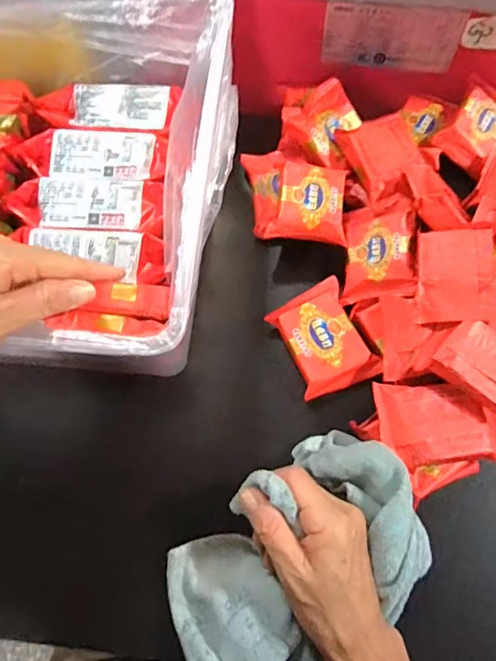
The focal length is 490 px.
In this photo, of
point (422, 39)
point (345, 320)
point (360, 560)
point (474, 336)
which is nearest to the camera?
point (360, 560)

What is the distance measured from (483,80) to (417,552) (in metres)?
0.439

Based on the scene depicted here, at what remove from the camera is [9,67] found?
0.494m

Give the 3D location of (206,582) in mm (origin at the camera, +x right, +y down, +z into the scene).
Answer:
(-29, 181, 348)

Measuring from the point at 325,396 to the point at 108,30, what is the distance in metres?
0.348

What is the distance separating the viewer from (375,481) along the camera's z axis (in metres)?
0.341

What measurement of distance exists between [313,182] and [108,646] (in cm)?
42.8

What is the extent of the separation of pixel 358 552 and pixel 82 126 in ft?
1.345

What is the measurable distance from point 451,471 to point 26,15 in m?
0.500

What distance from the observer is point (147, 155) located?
0.425 m

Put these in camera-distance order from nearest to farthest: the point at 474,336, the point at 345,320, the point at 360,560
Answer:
the point at 360,560 < the point at 474,336 < the point at 345,320

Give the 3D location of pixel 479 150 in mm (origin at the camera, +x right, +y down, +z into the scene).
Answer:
(221, -171, 462)

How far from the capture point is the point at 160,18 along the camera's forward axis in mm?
387

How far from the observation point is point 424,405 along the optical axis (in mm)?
361

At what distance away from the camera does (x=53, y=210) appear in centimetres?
40.9

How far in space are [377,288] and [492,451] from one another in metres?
0.154

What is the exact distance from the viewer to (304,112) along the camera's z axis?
472 mm

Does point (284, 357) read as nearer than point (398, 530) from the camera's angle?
No

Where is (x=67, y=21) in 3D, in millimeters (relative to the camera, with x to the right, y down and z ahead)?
(-148, -254, 410)

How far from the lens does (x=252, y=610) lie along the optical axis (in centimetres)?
32.7

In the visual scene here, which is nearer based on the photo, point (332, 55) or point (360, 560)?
point (360, 560)

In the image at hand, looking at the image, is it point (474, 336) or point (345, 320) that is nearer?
point (474, 336)

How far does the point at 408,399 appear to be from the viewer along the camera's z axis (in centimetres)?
36.6
